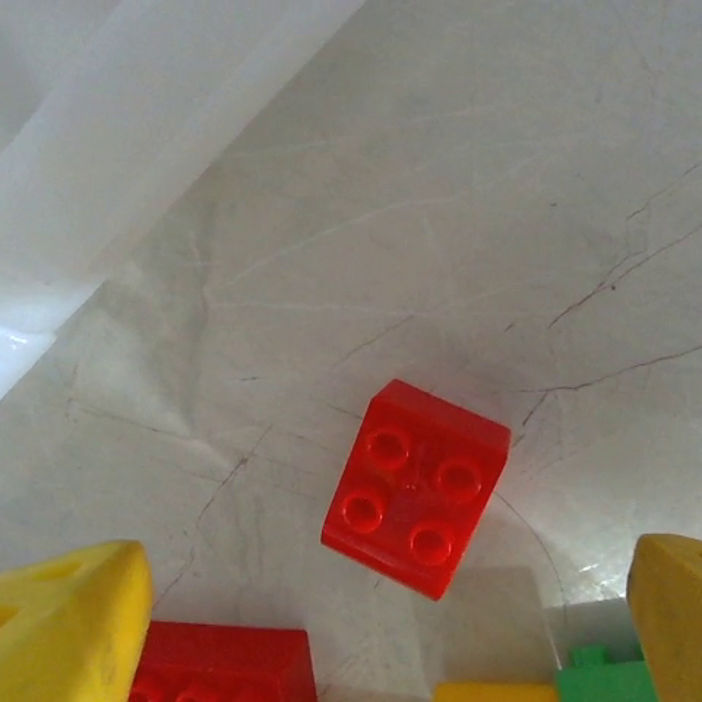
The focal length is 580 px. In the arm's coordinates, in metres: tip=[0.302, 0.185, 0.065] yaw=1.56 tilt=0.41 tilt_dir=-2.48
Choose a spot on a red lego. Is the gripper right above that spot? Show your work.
Red lego: at (426, 461)
Spot straight below the gripper: (426, 497)
Error right in the image ≈ 0.000 m
Error up in the image ≈ 0.008 m
Image right, in the arm's axes = (cos(yaw), sin(yaw)) = (cos(1.56), sin(1.56)) = (0.011, 1.000)
Image up, in the arm's axes = (-sin(yaw), cos(yaw)) = (-1.000, 0.011)
Move = error right × image right + error up × image up = 0.000 × (0.011, 1.000) + 0.008 × (-1.000, 0.011) = (-0.008, 0.000) m
Goal = tip + move = (0.302, 0.185) + (-0.008, 0.000) = (0.294, 0.185) m
Length of the move = √((-0.008)² + 0.000²) = 0.008 m
Lined up (within 0.02 m)? 0.008 < 0.02, so yes
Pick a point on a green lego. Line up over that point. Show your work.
Green lego: at (595, 679)
Spot straight below the gripper: (426, 497)
Error right in the image ≈ 0.036 m
Error up in the image ≈ -0.044 m
Image right, in the arm's axes = (cos(yaw), sin(yaw)) = (cos(1.56), sin(1.56)) = (0.011, 1.000)
Image up, in the arm's axes = (-sin(yaw), cos(yaw)) = (-1.000, 0.011)
Move = error right × image right + error up × image up = 0.036 × (0.011, 1.000) + (-0.044) × (-1.000, 0.011) = (0.044, 0.036) m
Goal = tip + move = (0.302, 0.185) + (0.044, 0.036) = (0.346, 0.221) m
Length of the move = √(0.044² + 0.036²) = 0.057 m
Lined up before moving (within 0.02 m)? 0.057 ≥ 0.02, so no
